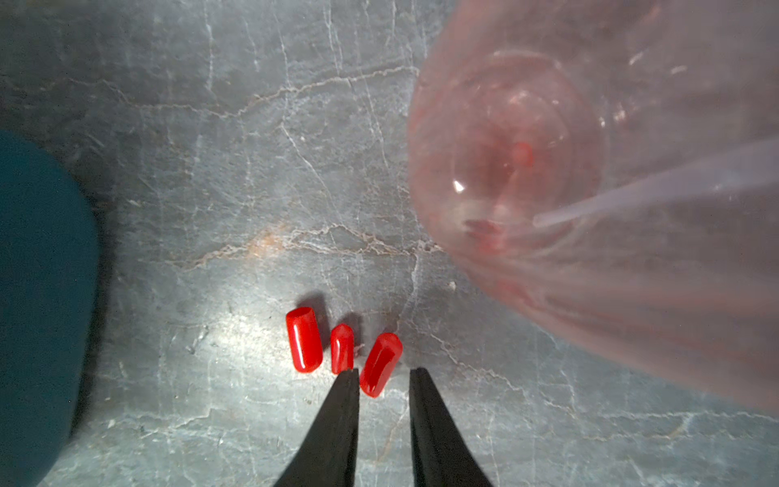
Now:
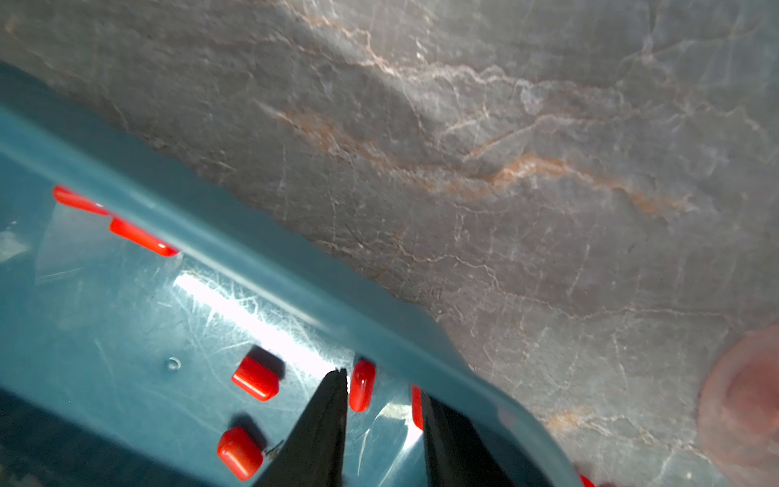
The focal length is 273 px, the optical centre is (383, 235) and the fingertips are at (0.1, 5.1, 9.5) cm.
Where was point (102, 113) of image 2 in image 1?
out of view
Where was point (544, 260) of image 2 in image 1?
[165, 56]
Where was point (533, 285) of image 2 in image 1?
[165, 89]
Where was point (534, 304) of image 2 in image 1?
[175, 110]
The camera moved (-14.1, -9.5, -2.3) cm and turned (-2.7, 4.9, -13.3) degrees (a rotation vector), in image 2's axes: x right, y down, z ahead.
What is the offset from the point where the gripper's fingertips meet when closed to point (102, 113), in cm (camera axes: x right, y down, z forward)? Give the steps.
Same point in image 1: out of view, so can't triangulate
Depth by eye ~ 9.7 cm
Right of the camera ~ -10.1 cm
Down from the camera ~ -4.1 cm
From the fingertips = (right, down, depth) - fingertips = (-10.1, -4.1, 9.7) - (0.1, 5.1, 9.5) = (-10.2, -9.2, 0.2) cm
Would the fingertips close on that exact spot? no
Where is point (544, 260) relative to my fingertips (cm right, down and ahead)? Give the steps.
Same point in image 1: (165, 56)
Lens distortion: small
Corrected for the turn = (165, 56) rotated by (2.7, -4.9, 13.3) degrees = (170, -31)
Disparity in x = 170 - 544 = -374 px
Pixels from centre = 170 - 383 = -213 px
Depth = (focal length * move right - pixels from centre * move ahead) / disparity = (273 * (-14.1) - (-213) * (-2.3)) / (-374) = (-3849.3 - 489.9) / (-374) = -4339.2 / (-374) = 11.6 cm
Right of the camera = (x - centre x) * depth / focal length = (544 - 383) * 11.6 / 273 = 6.8 cm
Down from the camera = (y - centre y) * depth / focal length = (260 - 235) * 11.6 / 273 = 1.1 cm
From the fingertips = (right, down, depth) - fingertips = (6.8, 1.1, 11.6) - (0.1, 5.1, 9.5) = (6.7, -4.0, 2.1) cm
Would the fingertips close on that exact spot? no
